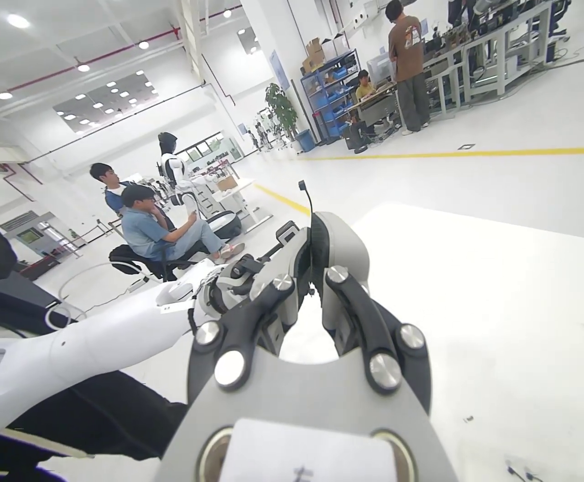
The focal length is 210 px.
Find the difference in distance from the camera, pixel <365, 133> versus pixel <529, 310>. In metres, please. -> 3.36 meters
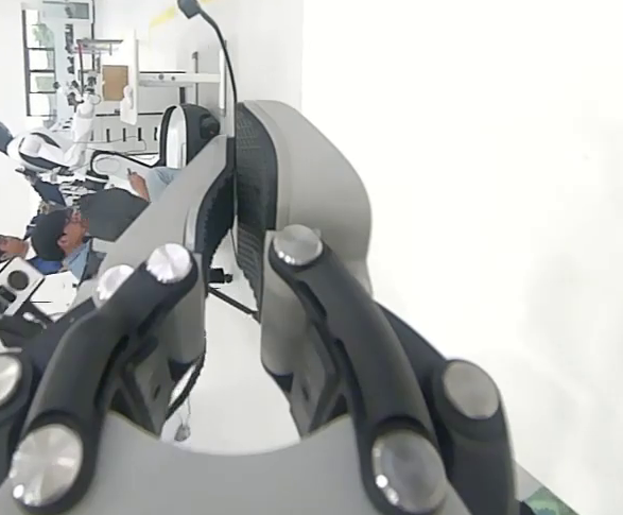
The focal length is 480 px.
Find the difference in distance from the camera, pixel <210, 119> versus pixel <396, 219>. In metres, please. -> 2.40 meters
